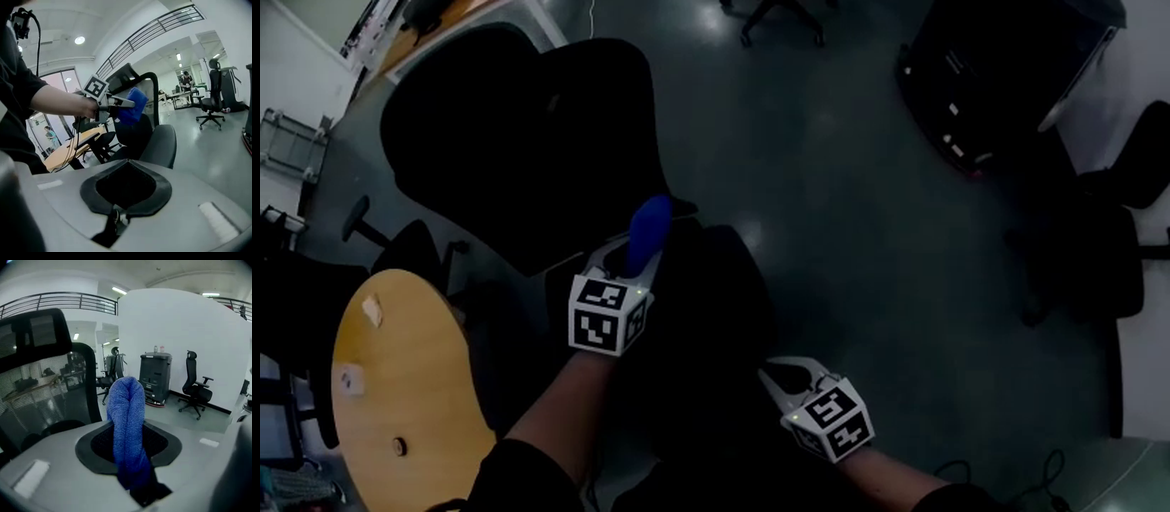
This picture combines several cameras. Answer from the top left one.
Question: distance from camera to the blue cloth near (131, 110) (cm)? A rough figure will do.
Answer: 29 centimetres

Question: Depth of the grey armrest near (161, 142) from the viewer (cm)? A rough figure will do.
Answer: 19 centimetres

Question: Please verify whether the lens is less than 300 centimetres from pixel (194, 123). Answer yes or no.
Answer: Yes

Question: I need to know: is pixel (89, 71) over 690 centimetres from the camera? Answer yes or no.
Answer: No

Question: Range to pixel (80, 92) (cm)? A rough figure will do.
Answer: 400 centimetres

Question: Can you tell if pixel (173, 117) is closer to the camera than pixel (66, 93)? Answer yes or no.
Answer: No

